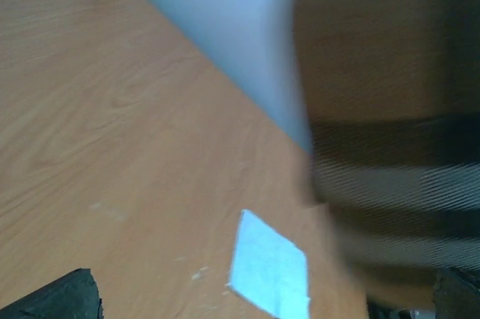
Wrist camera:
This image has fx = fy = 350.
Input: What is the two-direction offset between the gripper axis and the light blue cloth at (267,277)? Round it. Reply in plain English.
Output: The in-plane displacement from the gripper axis to the light blue cloth at (267,277) amounts to 1 centimetre right and 25 centimetres down.
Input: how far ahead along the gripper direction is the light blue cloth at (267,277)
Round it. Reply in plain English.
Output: Only counting the approach direction, the light blue cloth is forward of the fingertip plane by 28 centimetres.
